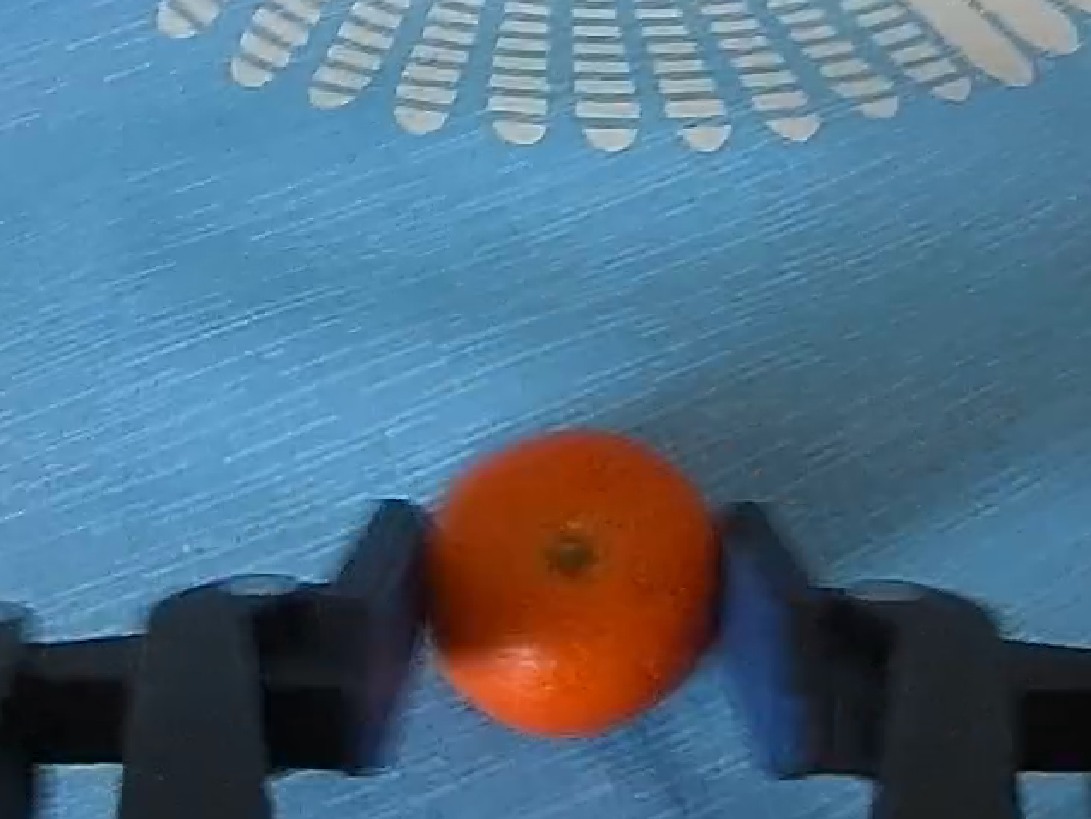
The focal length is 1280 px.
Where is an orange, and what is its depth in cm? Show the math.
Pixel: (572, 561)
Opposite edges: (571, 432), (571, 734)
Apparent span = 734 - 432 = 302 px
Actual span ≈ 3.5 cm
Distance = focal length × actual span / apparent span = 1280 × 3.5 / 302 = 14.8 cm
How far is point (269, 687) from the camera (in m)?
0.096
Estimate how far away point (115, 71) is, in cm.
21.6
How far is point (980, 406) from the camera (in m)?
0.181
